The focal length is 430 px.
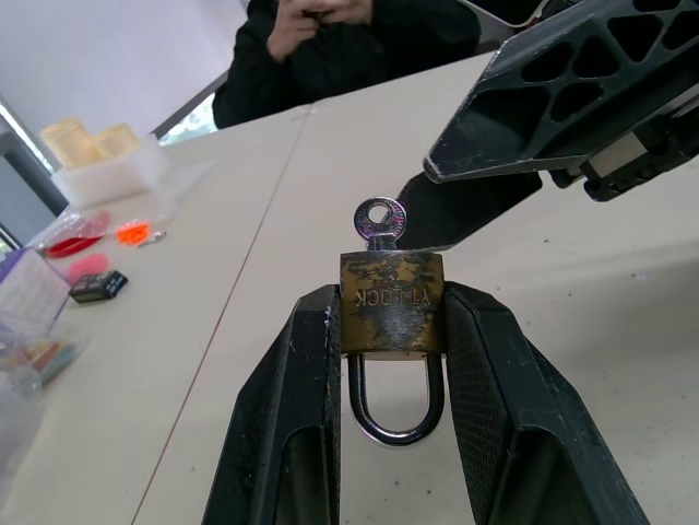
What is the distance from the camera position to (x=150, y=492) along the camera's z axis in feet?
0.74

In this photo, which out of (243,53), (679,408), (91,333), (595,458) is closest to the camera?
(595,458)

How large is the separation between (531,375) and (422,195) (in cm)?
6.2

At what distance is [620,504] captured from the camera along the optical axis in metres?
0.05

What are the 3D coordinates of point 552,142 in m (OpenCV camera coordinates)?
(0.039, -0.024, 0.083)

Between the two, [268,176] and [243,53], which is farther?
[243,53]

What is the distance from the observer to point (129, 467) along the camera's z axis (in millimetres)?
242

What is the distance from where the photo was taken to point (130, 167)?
564 mm

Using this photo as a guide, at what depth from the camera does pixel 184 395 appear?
273 millimetres

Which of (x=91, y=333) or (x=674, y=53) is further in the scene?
(x=91, y=333)

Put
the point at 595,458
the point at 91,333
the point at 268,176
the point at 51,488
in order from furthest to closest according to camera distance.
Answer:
the point at 268,176 → the point at 91,333 → the point at 51,488 → the point at 595,458

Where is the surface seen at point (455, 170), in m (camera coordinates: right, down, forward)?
(0.022, -0.019, 0.087)

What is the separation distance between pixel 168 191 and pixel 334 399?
547 mm

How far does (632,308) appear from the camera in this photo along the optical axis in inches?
8.75

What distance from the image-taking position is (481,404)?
0.07m

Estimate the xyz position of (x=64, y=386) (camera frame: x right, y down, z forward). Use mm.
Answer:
(-208, 89, 311)

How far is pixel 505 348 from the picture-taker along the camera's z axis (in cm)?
6.8

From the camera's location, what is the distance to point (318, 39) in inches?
34.17

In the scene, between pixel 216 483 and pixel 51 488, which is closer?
pixel 216 483

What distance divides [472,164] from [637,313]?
0.19 m

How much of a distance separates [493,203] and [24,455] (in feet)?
1.05

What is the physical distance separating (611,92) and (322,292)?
6.7 centimetres

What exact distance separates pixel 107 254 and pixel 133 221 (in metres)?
0.06
